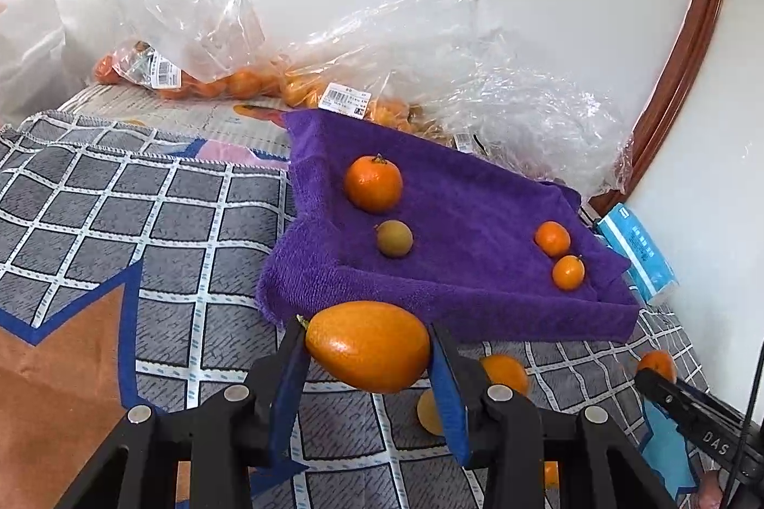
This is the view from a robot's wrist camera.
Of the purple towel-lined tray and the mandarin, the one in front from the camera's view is the purple towel-lined tray.
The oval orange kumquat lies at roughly 9.8 cm from the camera.
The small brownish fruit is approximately 2.3 cm in width.
